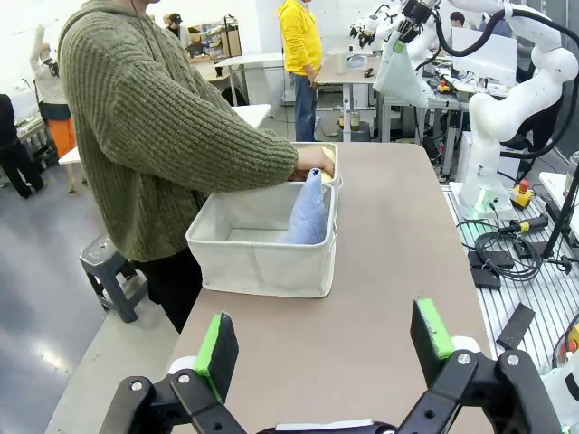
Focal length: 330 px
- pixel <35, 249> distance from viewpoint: 233.2 centimeters
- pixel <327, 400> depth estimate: 47.7 centimeters
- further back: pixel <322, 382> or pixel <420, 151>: pixel <420, 151>
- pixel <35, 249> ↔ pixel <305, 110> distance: 278.6 centimeters
